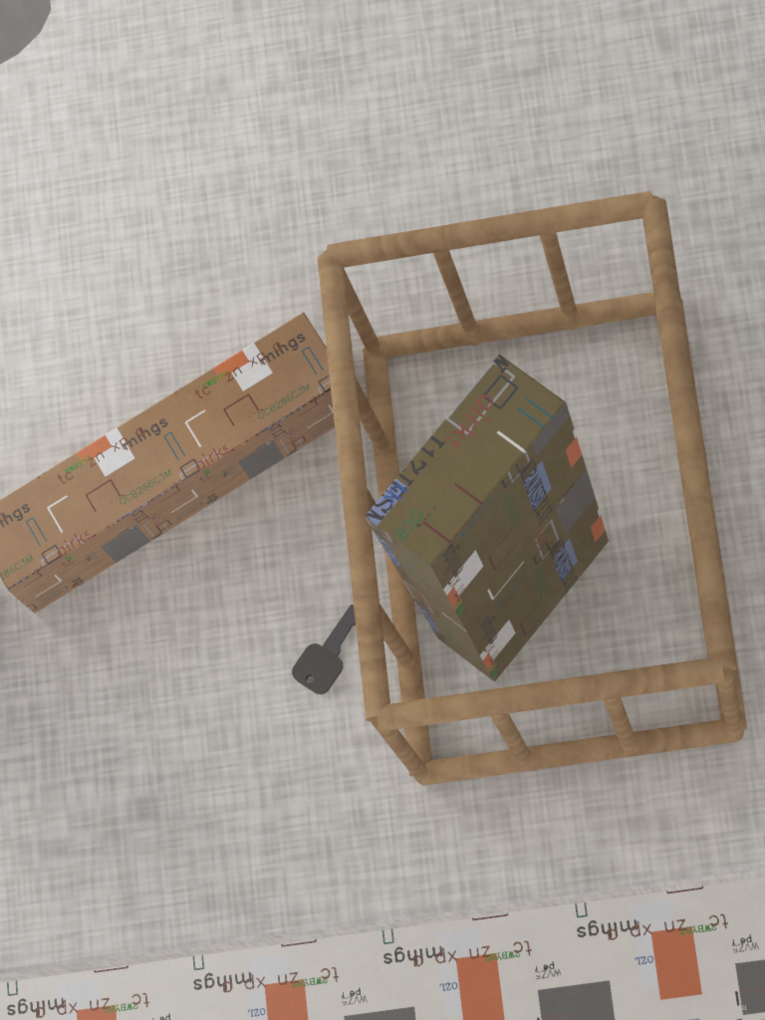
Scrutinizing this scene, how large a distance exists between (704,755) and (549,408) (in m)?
0.234

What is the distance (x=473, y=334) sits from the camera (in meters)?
1.306

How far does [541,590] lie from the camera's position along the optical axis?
1234 millimetres

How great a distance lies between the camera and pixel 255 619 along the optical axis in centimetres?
129.7

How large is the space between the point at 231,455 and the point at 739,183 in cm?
28.8

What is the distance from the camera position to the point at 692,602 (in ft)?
4.144

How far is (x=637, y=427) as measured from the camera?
1.293 metres

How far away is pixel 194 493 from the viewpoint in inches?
51.03

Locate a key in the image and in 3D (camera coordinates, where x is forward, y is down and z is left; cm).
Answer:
[324,657], at (128.2, 7.1, 2.8)

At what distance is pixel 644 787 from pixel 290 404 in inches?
9.78

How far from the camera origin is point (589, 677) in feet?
3.694

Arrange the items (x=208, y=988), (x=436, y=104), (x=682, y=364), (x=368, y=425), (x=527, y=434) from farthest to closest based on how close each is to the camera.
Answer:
1. (x=208, y=988)
2. (x=436, y=104)
3. (x=368, y=425)
4. (x=682, y=364)
5. (x=527, y=434)

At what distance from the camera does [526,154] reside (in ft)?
4.415

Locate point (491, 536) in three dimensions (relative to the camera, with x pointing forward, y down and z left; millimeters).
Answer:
(1118, 11, -46)

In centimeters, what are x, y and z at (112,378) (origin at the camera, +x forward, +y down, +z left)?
(134.8, -6.7, 13.7)

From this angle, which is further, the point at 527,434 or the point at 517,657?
the point at 517,657

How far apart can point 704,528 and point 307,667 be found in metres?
0.238

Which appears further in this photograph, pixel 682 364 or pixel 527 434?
pixel 682 364
